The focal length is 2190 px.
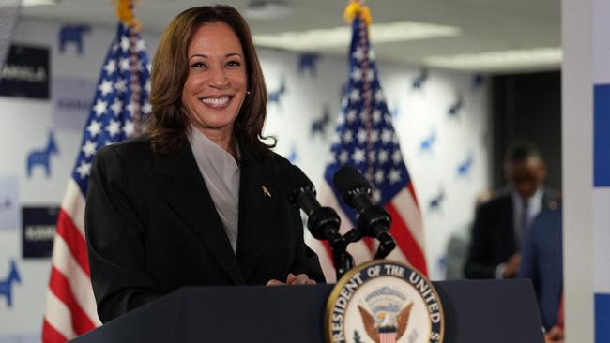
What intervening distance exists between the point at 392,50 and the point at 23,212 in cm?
533

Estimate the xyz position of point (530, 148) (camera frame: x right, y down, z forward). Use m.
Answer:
(1.26, -0.13, 12.25)

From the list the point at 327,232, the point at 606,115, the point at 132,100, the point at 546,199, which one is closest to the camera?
the point at 327,232

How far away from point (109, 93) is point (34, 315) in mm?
7228

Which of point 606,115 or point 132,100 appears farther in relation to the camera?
point 132,100

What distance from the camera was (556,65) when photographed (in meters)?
22.2

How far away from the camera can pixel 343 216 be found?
8247mm

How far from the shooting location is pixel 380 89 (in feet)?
28.1

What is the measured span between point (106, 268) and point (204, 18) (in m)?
0.59

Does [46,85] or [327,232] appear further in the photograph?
[46,85]

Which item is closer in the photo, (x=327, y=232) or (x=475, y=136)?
(x=327, y=232)

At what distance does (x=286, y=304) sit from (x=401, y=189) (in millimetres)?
5816

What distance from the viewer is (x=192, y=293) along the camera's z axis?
2.61 metres

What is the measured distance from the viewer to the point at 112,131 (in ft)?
26.1

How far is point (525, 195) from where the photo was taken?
1251 centimetres

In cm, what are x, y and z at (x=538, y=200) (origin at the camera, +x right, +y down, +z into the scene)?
(133, 16, 1248)

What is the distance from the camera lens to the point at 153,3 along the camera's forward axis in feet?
45.6

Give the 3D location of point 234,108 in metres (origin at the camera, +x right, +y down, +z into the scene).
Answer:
(-0.12, -0.11, 3.81)

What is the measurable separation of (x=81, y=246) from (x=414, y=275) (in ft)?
16.8

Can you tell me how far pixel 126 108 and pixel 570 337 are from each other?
3770mm

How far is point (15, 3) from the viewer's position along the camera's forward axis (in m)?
3.41

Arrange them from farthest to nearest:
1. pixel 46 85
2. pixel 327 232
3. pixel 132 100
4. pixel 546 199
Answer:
1. pixel 46 85
2. pixel 546 199
3. pixel 132 100
4. pixel 327 232

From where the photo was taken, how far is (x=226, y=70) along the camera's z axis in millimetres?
3802
